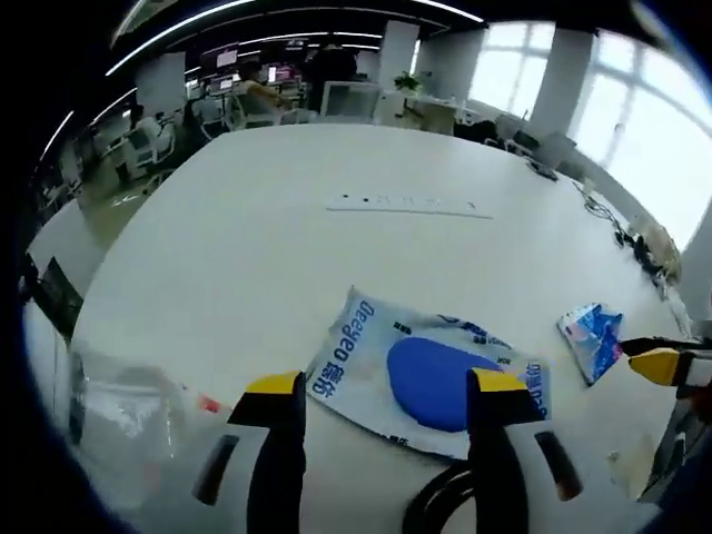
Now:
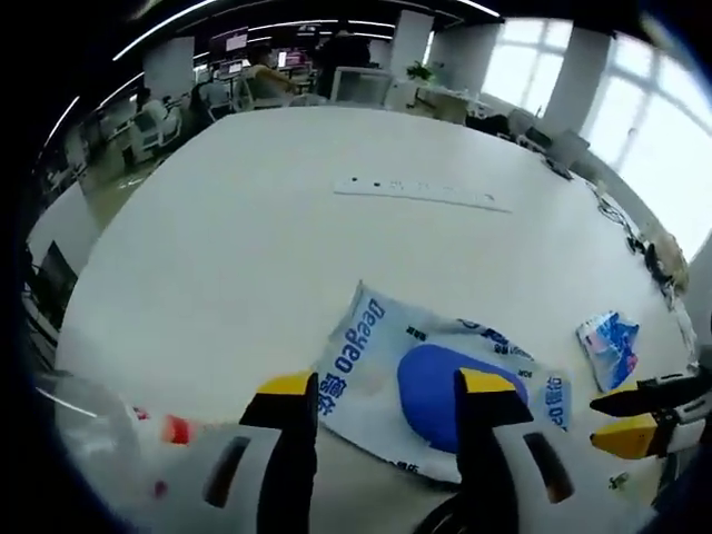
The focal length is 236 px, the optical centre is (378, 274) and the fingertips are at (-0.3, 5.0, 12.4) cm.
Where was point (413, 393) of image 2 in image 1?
[402, 378]
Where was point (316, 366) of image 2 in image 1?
[316, 357]
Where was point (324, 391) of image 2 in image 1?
[325, 377]
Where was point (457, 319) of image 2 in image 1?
[438, 315]
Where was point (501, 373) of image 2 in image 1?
[484, 362]
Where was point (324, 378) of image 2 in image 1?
[325, 366]
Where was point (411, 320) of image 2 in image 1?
[397, 317]
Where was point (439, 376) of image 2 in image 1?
[424, 363]
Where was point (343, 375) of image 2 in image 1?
[341, 363]
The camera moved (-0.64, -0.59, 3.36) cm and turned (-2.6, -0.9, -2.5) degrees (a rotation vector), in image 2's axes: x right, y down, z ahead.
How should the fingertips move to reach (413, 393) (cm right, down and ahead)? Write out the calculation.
In image 1: (402, 378)
Lens distortion: too large to triangulate
Estimated depth ~ 14.5 cm
Right of the camera ~ 2.3 cm
Down from the camera ~ 8.1 cm
From the fingertips = (right, down, depth) - fingertips = (2.3, 8.1, 14.5) - (-0.3, 5.0, 12.4) = (2.6, 3.1, 2.1) cm
Between the fingers? no
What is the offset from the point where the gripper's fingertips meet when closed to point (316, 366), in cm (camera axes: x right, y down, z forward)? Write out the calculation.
In image 1: (316, 357)
Lens distortion: small
Without the rotation = (316, 357) rotated by (2.6, 0.9, 2.5) degrees = (318, 342)
Shift in y = 342 - 366 = -24 px
Pixels from centre = 342 - 274 = 68 px
Depth = (focal length * move down - pixels from centre * move ahead) / shift = (236 * (-0.59) - 68 * 3.36) / (-24) = (-139.24 - 228.48) / (-24) = -367.72 / (-24) = 15.3 cm
Right of the camera ~ -4.4 cm
Down from the camera ~ 6.5 cm
From the fingertips = (right, down, depth) - fingertips = (-4.4, 6.5, 15.3) - (-0.3, 5.0, 12.4) = (-4.1, 1.5, 2.9) cm
Between the fingers? no
